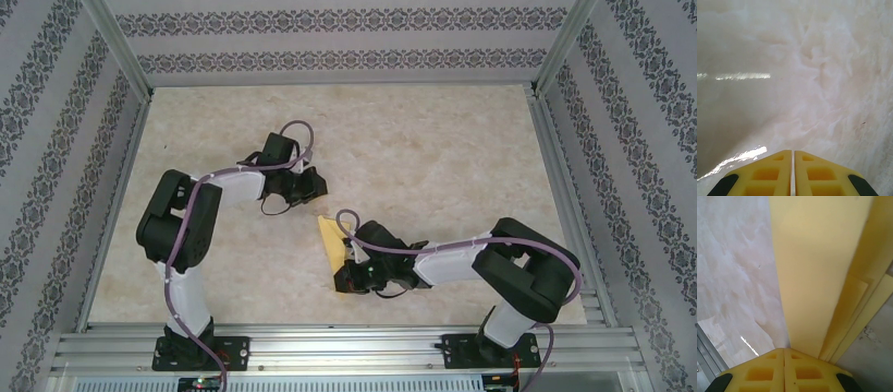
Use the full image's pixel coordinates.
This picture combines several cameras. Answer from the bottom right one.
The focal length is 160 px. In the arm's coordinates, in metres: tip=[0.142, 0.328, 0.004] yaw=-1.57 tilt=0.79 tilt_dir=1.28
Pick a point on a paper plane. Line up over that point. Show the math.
Paper plane: at (817, 269)
Going straight down, the gripper lands at: (786, 356)
Error right in the image ≈ 0.019 m
Error up in the image ≈ 0.051 m
Image right, in the arm's axes = (cos(yaw), sin(yaw)) = (cos(-1.57), sin(-1.57)) = (0.001, -1.000)
Image up, in the arm's axes = (-sin(yaw), cos(yaw)) = (1.000, 0.001)
Move = error right × image right + error up × image up = 0.019 × (0.001, -1.000) + 0.051 × (1.000, 0.001) = (0.051, -0.019) m
Target = tip + move = (0.142, 0.328) + (0.051, -0.019) = (0.193, 0.309) m
Distance to move = √(0.051² + (-0.019)²) = 0.054 m
Lined up before the move (within 0.02 m)? 0.054 ≥ 0.02, so no
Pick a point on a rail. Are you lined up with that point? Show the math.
Rail: at (704, 345)
Going straight down, the gripper lands at: (786, 356)
Error right in the image ≈ -0.151 m
Error up in the image ≈ -0.057 m, ignoring height (the point only appears above the landing spot because of the viewpoint)
Image right, in the arm's axes = (cos(yaw), sin(yaw)) = (cos(-1.57), sin(-1.57)) = (0.001, -1.000)
Image up, in the arm's axes = (-sin(yaw), cos(yaw)) = (1.000, 0.001)
Move = error right × image right + error up × image up = -0.151 × (0.001, -1.000) + (-0.057) × (1.000, 0.001) = (-0.057, 0.151) m
Target = tip + move = (0.142, 0.328) + (-0.057, 0.151) = (0.085, 0.479) m
Distance to move = √((-0.057)² + 0.151²) = 0.161 m
Lined up (within 0.02 m)? 0.161 ≥ 0.02, so no
